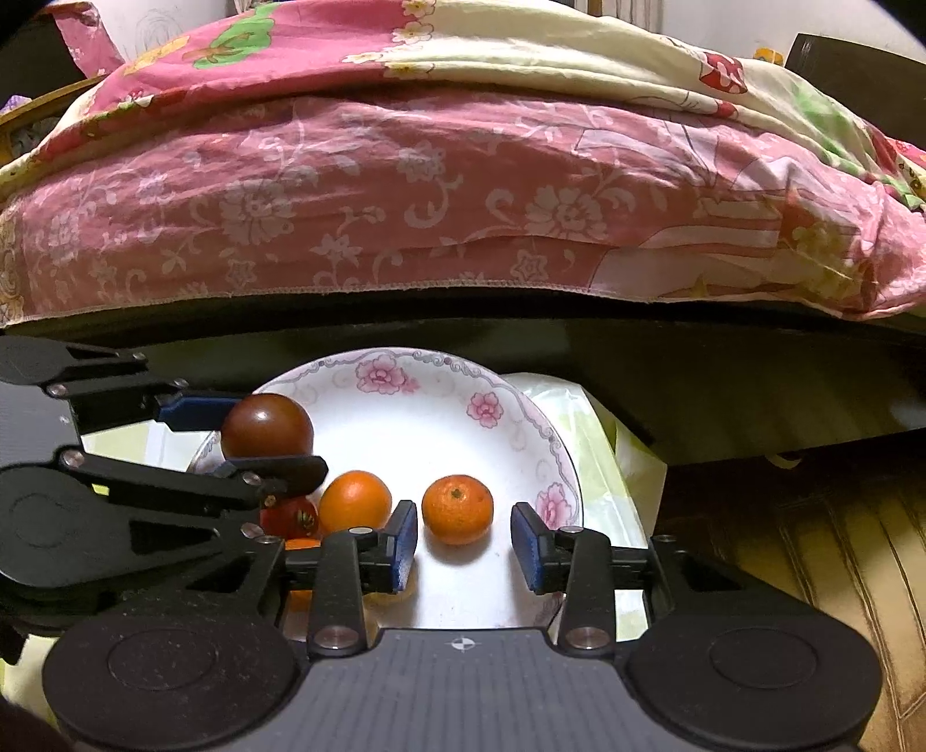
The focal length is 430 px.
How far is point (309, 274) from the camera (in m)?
0.218
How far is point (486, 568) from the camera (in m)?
0.171
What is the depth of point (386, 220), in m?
0.203
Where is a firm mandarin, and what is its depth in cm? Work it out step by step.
Location: (456, 509)
Opposite edges: (457, 475), (457, 546)
Size in the image = 546 - 475 = 71 px
Real size ≈ 3.0 cm
Distance from the camera = focal length × real size / size in the image = 430 × 3.0 / 71 = 18.2 cm
